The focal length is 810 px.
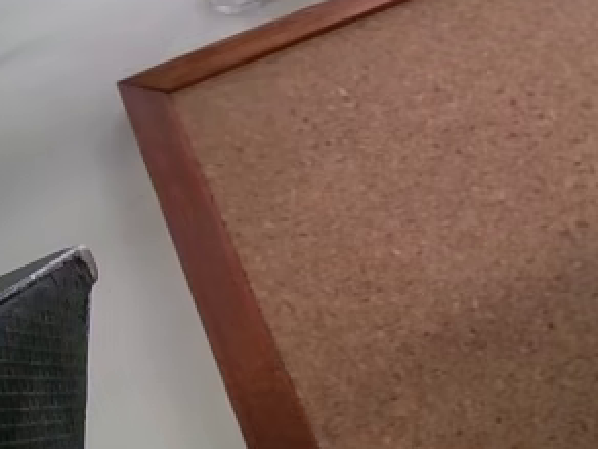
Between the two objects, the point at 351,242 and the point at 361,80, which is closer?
the point at 351,242

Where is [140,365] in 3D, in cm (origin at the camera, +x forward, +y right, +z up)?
(24.7, -4.8, -4.3)

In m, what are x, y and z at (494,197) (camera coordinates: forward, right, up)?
(0.264, 0.064, 0.009)

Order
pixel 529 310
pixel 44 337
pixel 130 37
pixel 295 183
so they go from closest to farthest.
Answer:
1. pixel 44 337
2. pixel 529 310
3. pixel 295 183
4. pixel 130 37

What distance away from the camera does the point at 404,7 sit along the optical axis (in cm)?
33.0

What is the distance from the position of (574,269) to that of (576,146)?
0.05 m

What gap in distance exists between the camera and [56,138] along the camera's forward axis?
31.6 cm

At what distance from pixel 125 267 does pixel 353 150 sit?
0.09 m

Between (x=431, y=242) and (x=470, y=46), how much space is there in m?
0.10

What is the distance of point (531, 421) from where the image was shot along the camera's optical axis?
8.58 inches

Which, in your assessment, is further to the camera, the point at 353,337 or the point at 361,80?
the point at 361,80

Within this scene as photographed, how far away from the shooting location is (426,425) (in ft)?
0.72

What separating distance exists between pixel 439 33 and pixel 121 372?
178 millimetres

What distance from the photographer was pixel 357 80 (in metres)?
0.30

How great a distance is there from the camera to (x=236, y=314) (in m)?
0.25

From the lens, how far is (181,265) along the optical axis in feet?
0.86

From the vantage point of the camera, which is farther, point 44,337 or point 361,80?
point 361,80

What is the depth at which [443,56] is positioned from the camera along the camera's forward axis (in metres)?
0.31

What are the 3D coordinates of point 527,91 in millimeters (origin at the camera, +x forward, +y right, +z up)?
(293, 83, 48)

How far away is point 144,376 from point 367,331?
68mm

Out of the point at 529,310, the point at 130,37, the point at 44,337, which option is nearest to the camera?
the point at 44,337

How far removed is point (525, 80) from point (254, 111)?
3.94 inches

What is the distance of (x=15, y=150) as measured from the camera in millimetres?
314
